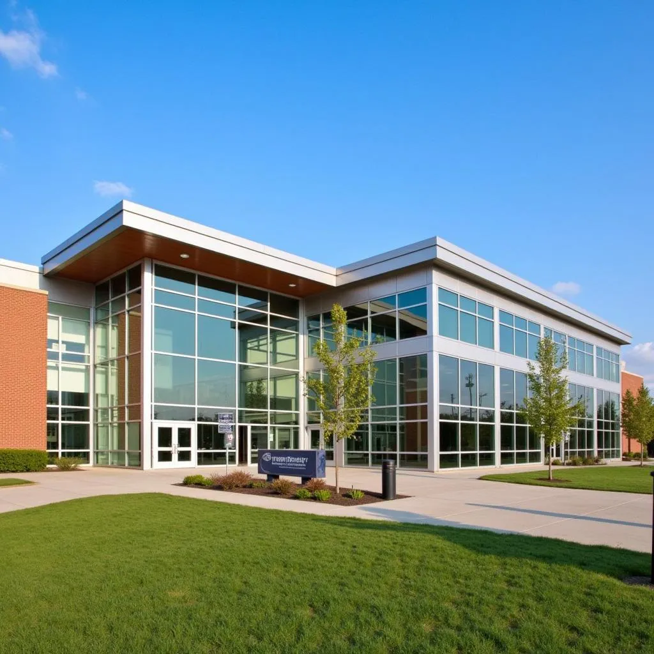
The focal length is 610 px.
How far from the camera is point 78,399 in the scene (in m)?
28.9

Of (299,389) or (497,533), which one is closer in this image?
(497,533)

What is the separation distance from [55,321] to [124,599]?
25.1 metres

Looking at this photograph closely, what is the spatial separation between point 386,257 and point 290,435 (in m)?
10.5

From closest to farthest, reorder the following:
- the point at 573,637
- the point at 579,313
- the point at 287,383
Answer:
the point at 573,637
the point at 287,383
the point at 579,313

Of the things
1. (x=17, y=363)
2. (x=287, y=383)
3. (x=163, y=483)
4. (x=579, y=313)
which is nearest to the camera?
(x=163, y=483)

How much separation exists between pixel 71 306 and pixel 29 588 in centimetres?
2465

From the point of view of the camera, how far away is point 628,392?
143 feet

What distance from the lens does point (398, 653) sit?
5.10 meters

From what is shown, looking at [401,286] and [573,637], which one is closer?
[573,637]

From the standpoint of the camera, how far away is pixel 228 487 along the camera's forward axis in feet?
55.7

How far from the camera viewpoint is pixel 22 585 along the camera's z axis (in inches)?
279

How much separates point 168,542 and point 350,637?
4.58m

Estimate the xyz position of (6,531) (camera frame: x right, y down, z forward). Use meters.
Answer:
(-5.59, 3.57, 10.61)

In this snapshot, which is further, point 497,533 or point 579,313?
point 579,313

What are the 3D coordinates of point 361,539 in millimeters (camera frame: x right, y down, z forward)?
(502, 3120, 8930)

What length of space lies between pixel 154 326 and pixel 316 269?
839cm

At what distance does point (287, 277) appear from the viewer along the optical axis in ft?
97.2

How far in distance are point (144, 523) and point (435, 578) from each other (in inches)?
240

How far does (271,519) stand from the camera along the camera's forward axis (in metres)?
11.2

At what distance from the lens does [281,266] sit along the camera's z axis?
28516 millimetres

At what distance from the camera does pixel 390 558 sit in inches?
307

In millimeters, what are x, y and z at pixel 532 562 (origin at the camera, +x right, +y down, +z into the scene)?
(2461, 2829, 7285)
